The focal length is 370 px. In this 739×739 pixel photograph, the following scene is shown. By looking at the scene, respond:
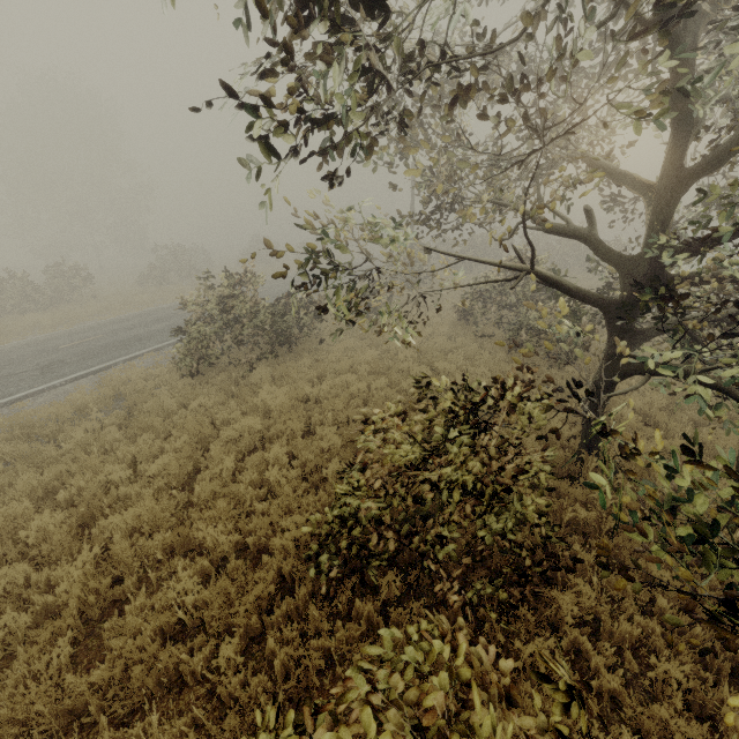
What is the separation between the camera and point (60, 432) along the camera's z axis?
9141 mm

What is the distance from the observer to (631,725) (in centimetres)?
371

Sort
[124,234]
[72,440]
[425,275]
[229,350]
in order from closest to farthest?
1. [72,440]
2. [229,350]
3. [425,275]
4. [124,234]

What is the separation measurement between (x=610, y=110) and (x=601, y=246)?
15.8 ft

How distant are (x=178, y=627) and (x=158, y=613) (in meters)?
0.43

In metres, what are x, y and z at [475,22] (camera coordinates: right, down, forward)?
(0.92, -3.01, 3.21)

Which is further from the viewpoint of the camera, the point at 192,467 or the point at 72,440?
the point at 72,440

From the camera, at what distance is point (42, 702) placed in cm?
374

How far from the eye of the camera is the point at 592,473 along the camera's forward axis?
315cm

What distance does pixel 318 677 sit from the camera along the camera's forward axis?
403 centimetres

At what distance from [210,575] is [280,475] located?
6.14 feet

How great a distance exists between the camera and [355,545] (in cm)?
443

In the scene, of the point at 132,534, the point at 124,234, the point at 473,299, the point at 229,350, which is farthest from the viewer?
the point at 124,234

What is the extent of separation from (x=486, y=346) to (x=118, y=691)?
12.5 metres

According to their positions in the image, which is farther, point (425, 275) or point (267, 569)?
point (425, 275)

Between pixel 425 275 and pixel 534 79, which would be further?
pixel 425 275

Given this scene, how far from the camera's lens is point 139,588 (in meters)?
5.36

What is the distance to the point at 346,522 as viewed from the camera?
15.0ft

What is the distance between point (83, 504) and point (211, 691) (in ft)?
12.6

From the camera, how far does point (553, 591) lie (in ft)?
15.1

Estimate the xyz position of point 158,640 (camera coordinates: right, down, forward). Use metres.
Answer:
(-2.54, 3.27, 4.46)

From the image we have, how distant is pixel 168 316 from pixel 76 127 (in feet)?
97.4
